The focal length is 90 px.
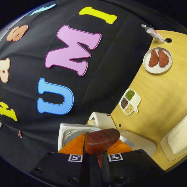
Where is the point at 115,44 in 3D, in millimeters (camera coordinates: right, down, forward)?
(150, -393, 475)

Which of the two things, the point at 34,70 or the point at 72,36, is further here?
the point at 34,70

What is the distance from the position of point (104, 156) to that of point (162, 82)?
45.0 centimetres

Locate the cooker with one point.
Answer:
(93, 128)

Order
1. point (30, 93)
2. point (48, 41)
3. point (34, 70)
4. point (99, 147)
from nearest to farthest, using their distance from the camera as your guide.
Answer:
point (99, 147) → point (48, 41) → point (34, 70) → point (30, 93)

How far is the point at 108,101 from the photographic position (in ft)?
2.185

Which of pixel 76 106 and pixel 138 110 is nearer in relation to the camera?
pixel 138 110

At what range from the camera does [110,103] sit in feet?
2.224

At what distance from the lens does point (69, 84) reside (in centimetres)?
55.3

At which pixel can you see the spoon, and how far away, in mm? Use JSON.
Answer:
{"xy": [98, 140], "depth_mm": 74}

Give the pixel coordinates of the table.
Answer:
(166, 95)

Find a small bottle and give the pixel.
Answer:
(152, 33)

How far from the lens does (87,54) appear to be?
48.6cm

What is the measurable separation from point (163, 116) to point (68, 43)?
27.58 inches

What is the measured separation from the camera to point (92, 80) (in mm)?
572

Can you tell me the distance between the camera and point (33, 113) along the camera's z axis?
0.563m

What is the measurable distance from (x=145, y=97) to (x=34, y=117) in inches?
33.67

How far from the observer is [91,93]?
60.9cm

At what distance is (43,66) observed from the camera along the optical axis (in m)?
0.460

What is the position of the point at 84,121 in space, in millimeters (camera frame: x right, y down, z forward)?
(-78, 282, 703)

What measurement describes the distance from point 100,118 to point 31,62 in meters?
0.667
